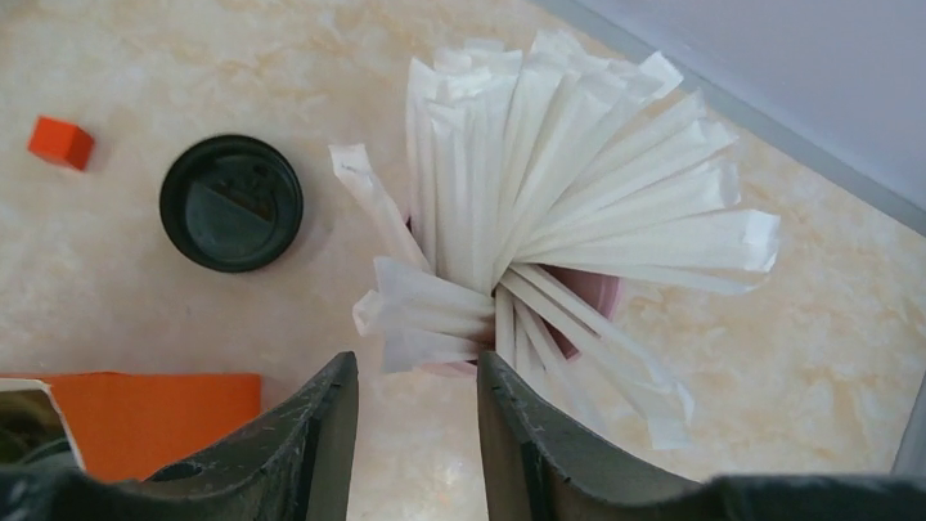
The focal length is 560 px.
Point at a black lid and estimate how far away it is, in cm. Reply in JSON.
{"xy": [229, 194], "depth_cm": 37.9}
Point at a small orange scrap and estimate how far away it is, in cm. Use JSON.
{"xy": [62, 143], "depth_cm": 35.9}
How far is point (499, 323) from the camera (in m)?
0.223
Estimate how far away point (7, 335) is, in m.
0.363
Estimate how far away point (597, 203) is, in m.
0.236
